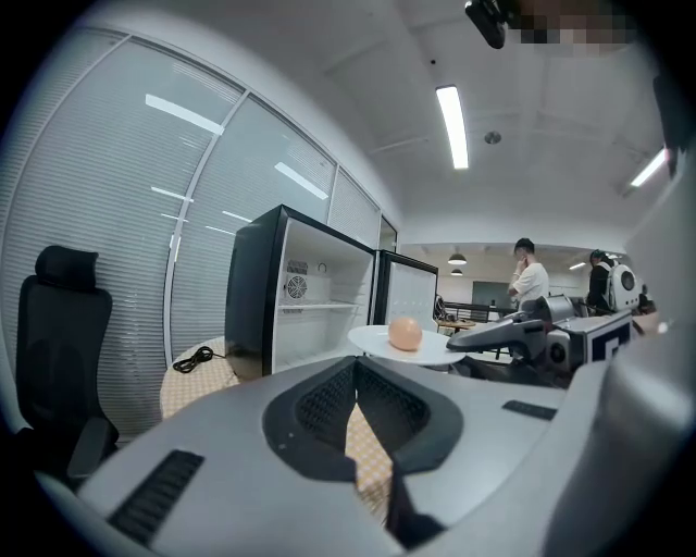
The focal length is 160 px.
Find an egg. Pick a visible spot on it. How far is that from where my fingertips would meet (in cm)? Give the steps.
Where the fingertips would meet: at (359, 354), depth ≈ 11.0 cm
Egg: at (405, 333), depth ≈ 19.1 cm
Ahead = object depth - fingertip depth = 19.1 - 11.0 = 8.1 cm
Right of the fingertips ≈ 6.2 cm
Down from the fingertips ≈ 1.4 cm
Total distance = √(ahead² + right² + down²) = √(8.1² + 6.2² + 1.4²) = 10.3 cm
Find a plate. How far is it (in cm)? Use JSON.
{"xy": [375, 341], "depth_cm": 20.5}
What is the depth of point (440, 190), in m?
2.83
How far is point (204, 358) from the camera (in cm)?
44.8
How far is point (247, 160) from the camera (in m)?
0.85
